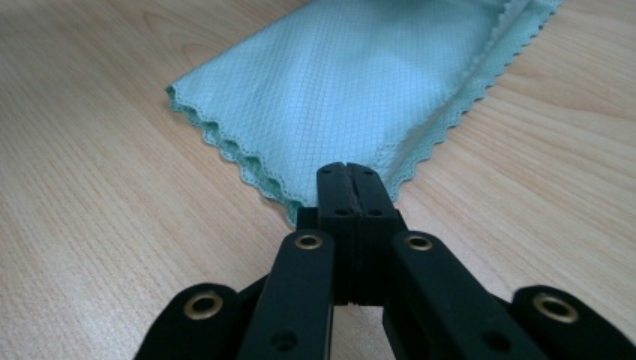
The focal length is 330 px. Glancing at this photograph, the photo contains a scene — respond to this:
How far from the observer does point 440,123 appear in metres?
0.156

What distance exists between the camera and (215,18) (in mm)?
202

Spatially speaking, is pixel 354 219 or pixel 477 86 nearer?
pixel 354 219

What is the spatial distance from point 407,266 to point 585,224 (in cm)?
10.9

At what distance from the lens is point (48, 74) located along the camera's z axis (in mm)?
167

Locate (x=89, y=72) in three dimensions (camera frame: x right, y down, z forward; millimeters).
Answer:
(-119, -56, 169)

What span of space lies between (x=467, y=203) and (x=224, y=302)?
107 millimetres

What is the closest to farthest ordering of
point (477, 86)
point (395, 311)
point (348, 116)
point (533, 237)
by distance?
point (395, 311) → point (533, 237) → point (348, 116) → point (477, 86)

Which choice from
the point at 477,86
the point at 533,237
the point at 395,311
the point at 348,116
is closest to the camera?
the point at 395,311

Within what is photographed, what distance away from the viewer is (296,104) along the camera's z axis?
15.2 centimetres

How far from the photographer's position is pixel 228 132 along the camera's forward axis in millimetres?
144

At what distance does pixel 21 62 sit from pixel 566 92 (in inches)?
11.47

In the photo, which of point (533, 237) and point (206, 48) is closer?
point (533, 237)

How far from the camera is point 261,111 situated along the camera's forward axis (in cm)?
15.0

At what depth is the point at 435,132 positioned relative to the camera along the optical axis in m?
0.152

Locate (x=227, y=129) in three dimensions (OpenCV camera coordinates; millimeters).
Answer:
(-40, -22, 145)

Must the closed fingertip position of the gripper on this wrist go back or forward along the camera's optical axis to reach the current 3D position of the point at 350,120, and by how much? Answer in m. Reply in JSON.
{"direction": "forward", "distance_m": 0.037}

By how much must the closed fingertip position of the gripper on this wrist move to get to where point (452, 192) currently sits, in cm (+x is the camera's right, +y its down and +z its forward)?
(4.7, -0.1, 2.2)

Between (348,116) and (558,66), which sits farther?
(558,66)

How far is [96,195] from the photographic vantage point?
0.416 ft

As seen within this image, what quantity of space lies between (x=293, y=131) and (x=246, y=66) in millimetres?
54

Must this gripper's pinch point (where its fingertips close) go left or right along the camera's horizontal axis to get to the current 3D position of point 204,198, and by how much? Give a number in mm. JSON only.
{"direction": "left", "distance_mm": 53}

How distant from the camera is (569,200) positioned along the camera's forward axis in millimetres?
134

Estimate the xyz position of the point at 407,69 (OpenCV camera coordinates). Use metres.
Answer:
(0.048, -0.059, 0.174)

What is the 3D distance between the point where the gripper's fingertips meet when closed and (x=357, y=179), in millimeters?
17

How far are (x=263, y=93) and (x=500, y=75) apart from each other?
13.1 centimetres

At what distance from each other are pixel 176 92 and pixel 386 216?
0.122 m
